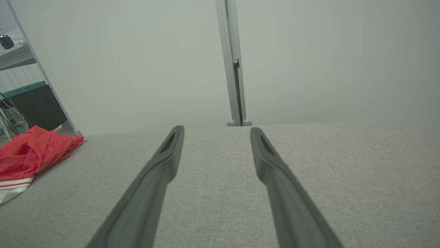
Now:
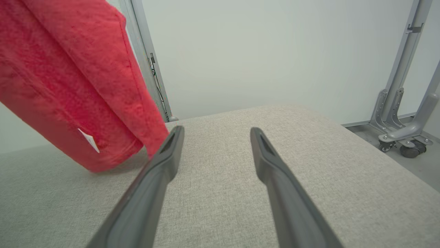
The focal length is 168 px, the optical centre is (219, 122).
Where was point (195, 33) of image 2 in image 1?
[284, 40]
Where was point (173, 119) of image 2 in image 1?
[246, 122]
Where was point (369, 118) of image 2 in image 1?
out of view
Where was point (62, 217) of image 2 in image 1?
[183, 197]
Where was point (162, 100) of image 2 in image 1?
[239, 105]
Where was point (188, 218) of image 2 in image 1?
hidden
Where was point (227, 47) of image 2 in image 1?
[316, 54]
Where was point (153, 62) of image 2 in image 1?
[238, 67]
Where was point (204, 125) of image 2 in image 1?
[295, 135]
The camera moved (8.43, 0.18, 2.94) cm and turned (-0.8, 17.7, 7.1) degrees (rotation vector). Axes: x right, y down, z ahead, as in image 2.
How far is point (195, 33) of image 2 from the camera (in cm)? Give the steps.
Same point in image 1: (284, 40)
Lens distortion: small
Corrected for the turn = (284, 40) rotated by (0.8, -17.7, -7.1) degrees = (220, 38)
Shift in x = 220 - 195 = 25 px
Pixels from centre = 220 - 219 = 1 px
Depth = (focal length * move right - pixels from centre * move ahead) / shift = (168 * 8.43 - 1 * 2.94) / 25 = (1416.24 - 2.94) / 25 = 1413.3 / 25 = 56.5 cm
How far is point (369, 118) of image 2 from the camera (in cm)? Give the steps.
Same point in image 1: out of view, so can't triangulate
Estimated depth ≈ 83.9 cm
